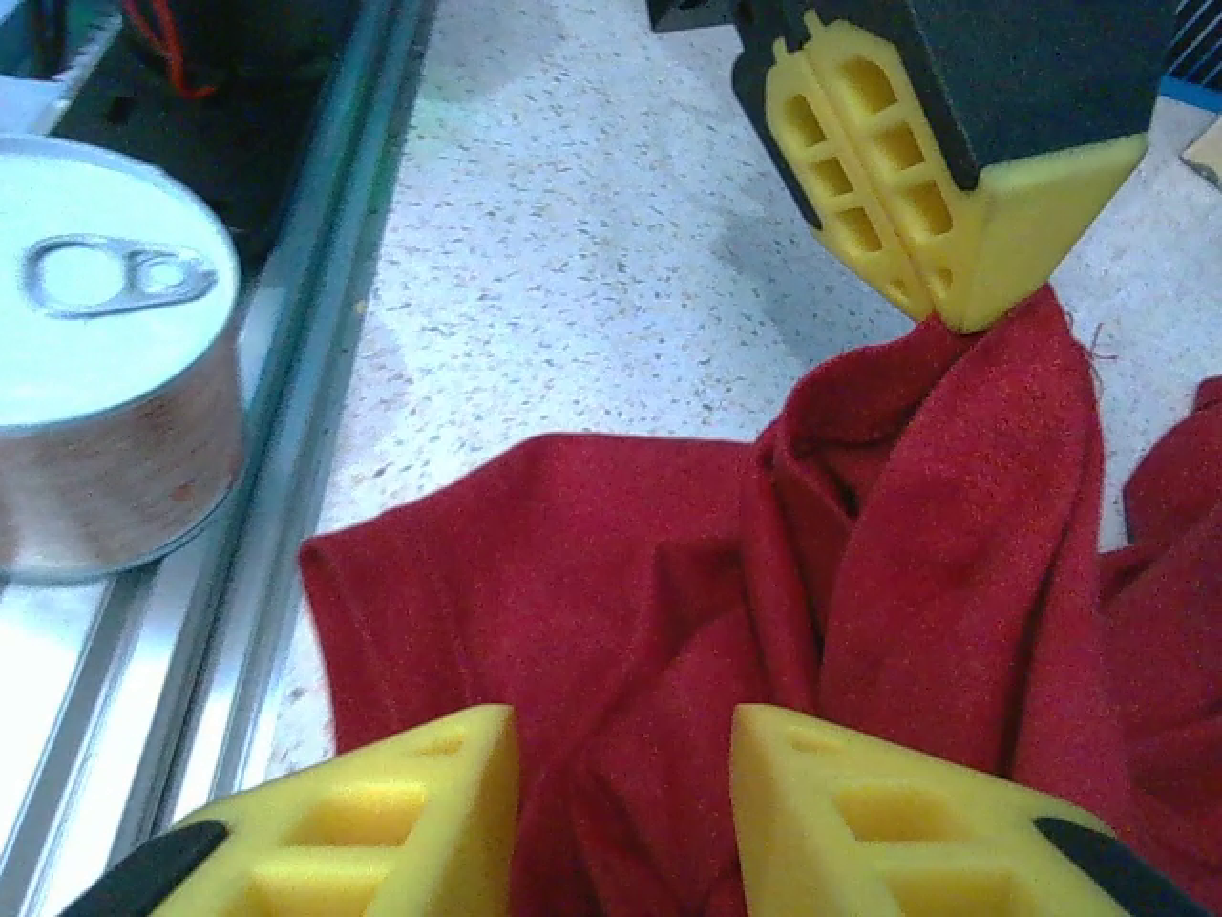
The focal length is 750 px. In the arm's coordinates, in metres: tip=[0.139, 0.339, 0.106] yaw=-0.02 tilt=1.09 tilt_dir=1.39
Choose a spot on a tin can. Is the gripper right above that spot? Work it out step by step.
Tin can: pixel (96, 363)
Spot straight below the gripper: (498, 848)
Offset right in the image ≈ -0.090 m
Offset up in the image ≈ 0.067 m
Image right, in the arm's axes = (cos(yaw), sin(yaw)) = (cos(-0.02), sin(-0.02)) = (1.000, -0.020)
Image up, in the arm's axes = (-sin(yaw), cos(yaw)) = (0.020, 1.000)
Move = offset right × image right + offset up × image up = -0.090 × (1.000, -0.020) + 0.067 × (0.020, 1.000) = (-0.089, 0.069) m
New position = tip + move = (0.139, 0.339) + (-0.089, 0.069) = (0.050, 0.408) m
Length of the move = √((-0.089)² + 0.069²) = 0.113 m
Lined up (within 0.02 m)? 0.113 ≥ 0.02, so no
